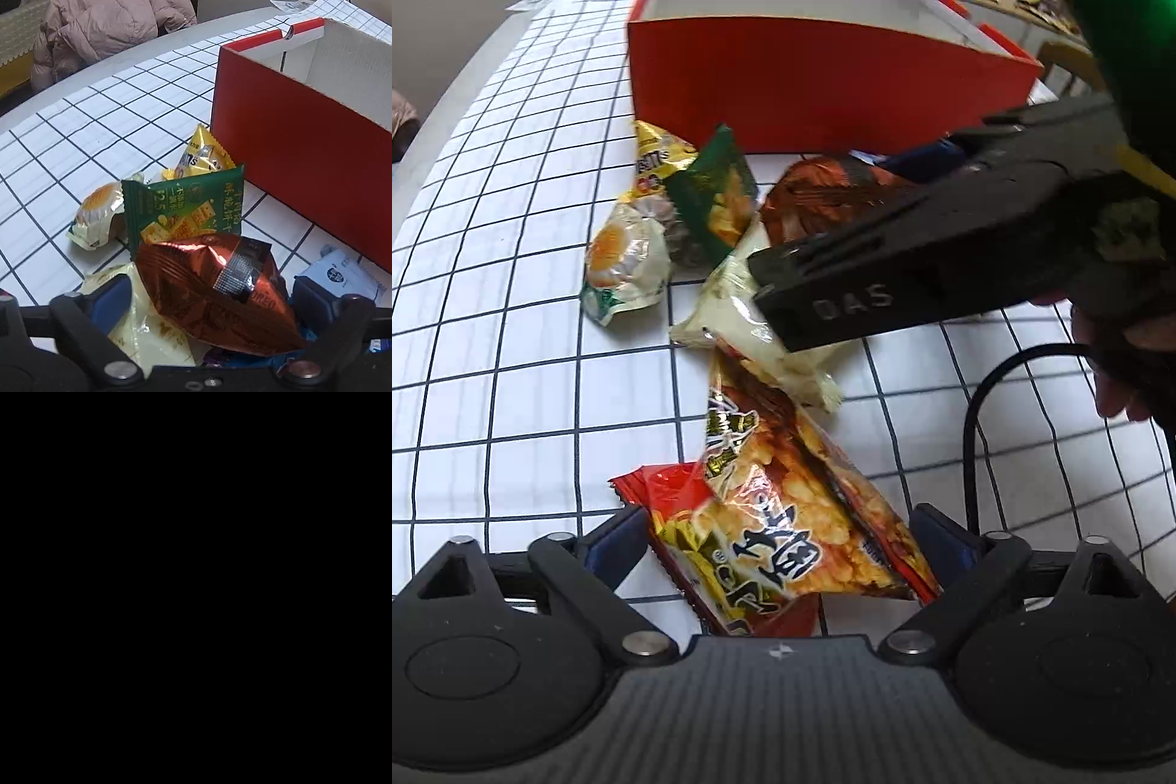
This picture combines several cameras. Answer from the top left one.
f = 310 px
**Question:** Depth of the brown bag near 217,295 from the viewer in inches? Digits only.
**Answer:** 4.7

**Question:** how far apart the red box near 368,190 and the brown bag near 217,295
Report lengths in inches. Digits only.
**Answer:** 5.1

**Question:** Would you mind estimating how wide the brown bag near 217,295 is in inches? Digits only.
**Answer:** 2.1

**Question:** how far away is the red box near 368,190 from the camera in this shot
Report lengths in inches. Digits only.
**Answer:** 7.4

